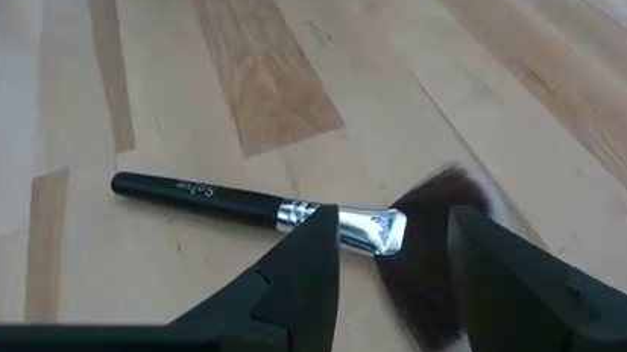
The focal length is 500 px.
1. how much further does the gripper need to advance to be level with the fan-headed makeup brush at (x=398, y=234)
0.053m
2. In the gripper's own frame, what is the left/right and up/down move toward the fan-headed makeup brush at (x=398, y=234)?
right by 0.007m; down by 0.036m
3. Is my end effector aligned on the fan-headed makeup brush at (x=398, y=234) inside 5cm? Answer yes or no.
yes
